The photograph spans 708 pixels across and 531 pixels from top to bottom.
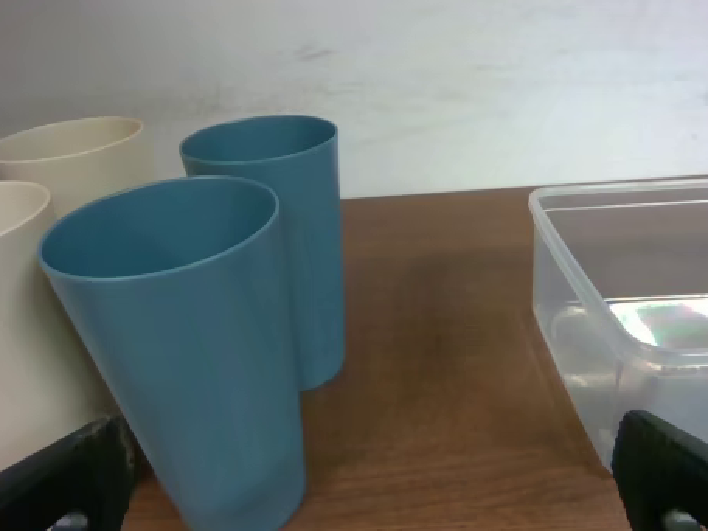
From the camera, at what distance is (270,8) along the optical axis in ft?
1.777

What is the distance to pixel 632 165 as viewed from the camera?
0.616m

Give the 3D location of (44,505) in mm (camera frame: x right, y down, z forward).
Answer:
(-44, 34, 73)

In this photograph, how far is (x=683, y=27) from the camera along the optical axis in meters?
0.535

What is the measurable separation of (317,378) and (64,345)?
15.4 centimetres

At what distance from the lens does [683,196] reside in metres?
0.350

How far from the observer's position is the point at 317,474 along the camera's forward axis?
0.950 ft

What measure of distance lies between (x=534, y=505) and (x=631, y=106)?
50.7cm

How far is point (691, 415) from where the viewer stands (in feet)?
0.749

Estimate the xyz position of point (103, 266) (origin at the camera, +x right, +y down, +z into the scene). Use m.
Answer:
(-0.114, 0.000, 0.235)

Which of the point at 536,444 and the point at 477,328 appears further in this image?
the point at 477,328

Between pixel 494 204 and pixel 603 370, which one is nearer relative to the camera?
pixel 603 370

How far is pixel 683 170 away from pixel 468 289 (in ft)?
1.296

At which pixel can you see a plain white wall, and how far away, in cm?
(502, 75), 56.7 cm

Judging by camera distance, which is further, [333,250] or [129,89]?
[129,89]

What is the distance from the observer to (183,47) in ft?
1.849

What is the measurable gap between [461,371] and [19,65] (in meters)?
0.588

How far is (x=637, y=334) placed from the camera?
364 mm
